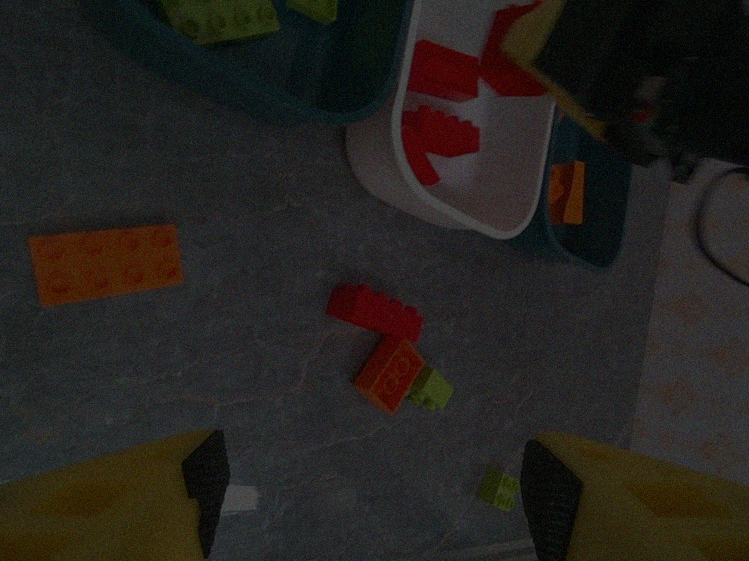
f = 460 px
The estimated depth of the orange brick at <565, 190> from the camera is 465 millimetres.
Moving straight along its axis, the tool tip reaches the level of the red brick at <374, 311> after 196 millimetres.
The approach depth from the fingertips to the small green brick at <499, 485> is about 239 millimetres.
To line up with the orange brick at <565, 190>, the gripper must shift right.
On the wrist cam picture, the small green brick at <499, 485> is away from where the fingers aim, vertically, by 291 millimetres down.
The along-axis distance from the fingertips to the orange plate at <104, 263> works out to 130 millimetres.
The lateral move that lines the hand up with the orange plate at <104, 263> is 130 millimetres to the left.
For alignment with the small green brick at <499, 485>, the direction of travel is right.
